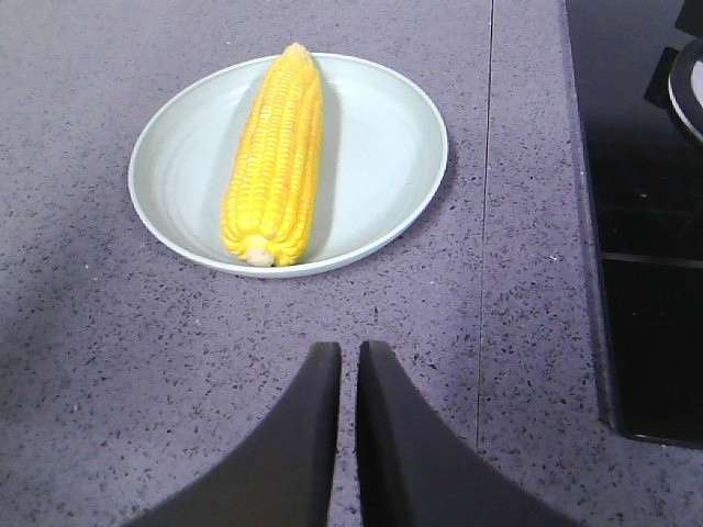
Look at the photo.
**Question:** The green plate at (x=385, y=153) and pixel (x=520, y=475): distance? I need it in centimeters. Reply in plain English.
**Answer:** The segment joining the green plate at (x=385, y=153) and pixel (x=520, y=475) has a length of 21.1 centimeters.

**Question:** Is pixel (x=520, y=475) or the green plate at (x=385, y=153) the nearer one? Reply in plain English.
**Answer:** From the camera's viewpoint, the closer of pixel (x=520, y=475) and the green plate at (x=385, y=153) is pixel (x=520, y=475).

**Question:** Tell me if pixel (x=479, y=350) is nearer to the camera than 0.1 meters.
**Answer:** no

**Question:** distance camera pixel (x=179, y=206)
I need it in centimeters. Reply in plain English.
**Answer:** From the viewpoint of this photo, pixel (x=179, y=206) is 34.1 centimeters away.

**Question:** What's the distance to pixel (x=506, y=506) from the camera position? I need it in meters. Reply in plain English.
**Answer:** Pixel (x=506, y=506) is at a depth of 0.063 meters.

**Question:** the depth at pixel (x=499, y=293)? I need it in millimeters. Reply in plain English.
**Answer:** Pixel (x=499, y=293) has a depth from the camera of 295 millimeters.

